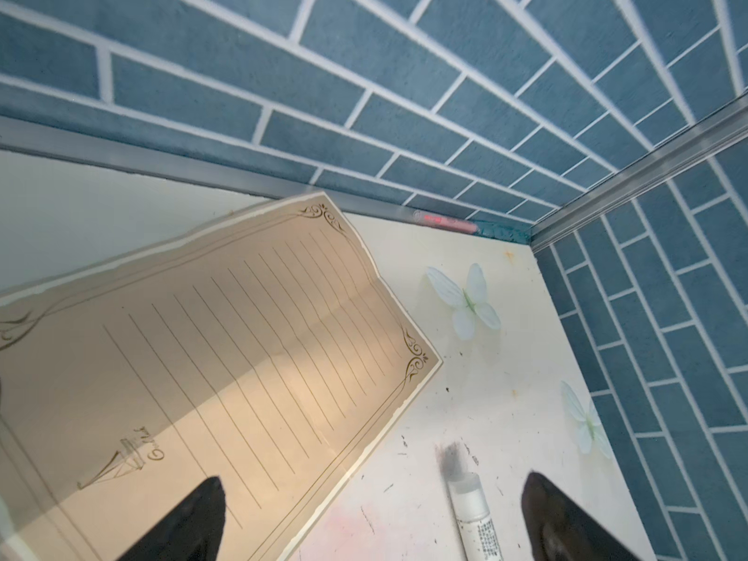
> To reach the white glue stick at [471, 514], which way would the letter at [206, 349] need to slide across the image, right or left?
right
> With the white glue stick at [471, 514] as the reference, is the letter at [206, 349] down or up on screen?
up
